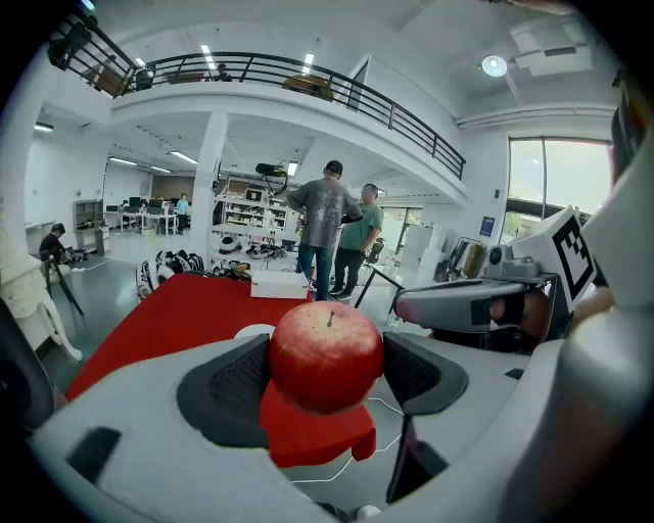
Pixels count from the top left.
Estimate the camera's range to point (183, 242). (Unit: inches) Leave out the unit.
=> 134.5
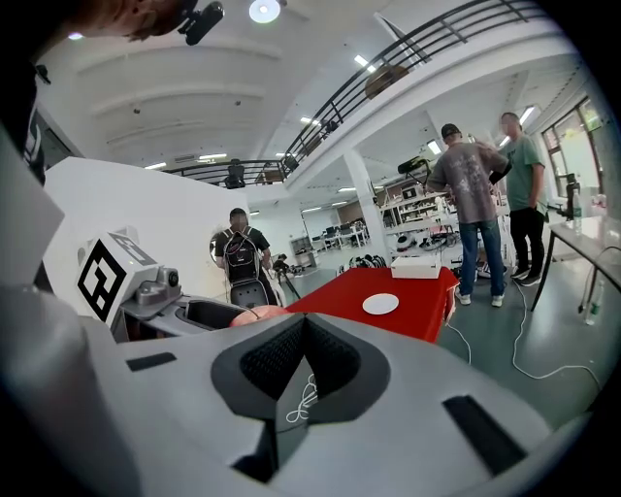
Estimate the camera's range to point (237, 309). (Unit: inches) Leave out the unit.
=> 6.7
